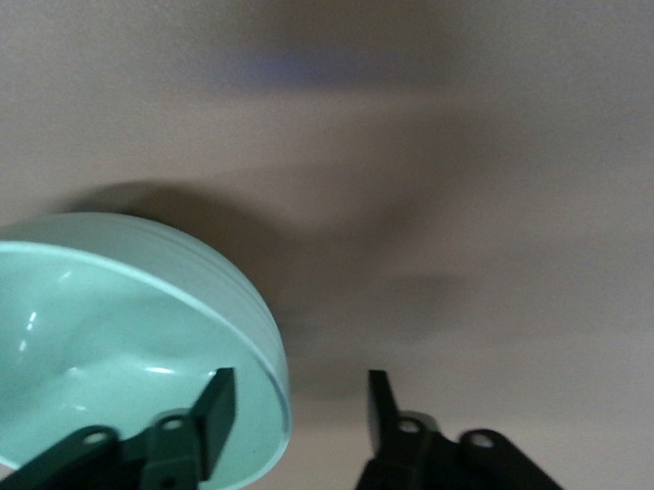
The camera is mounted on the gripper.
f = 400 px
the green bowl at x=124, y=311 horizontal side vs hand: Left
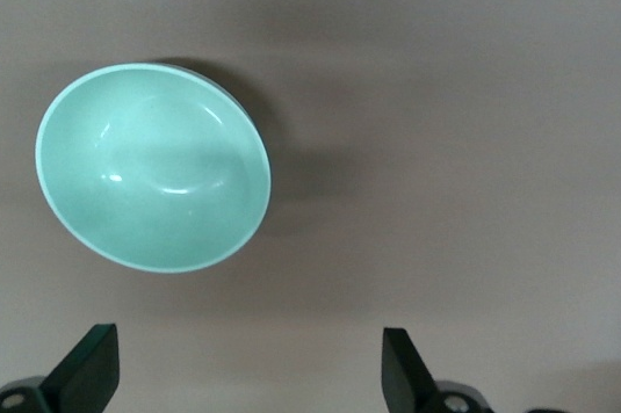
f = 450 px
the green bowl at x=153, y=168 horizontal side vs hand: Left
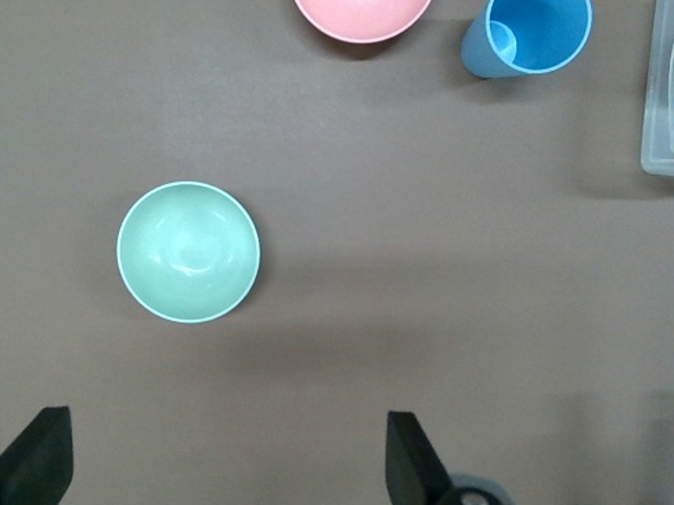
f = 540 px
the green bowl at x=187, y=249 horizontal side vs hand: Left
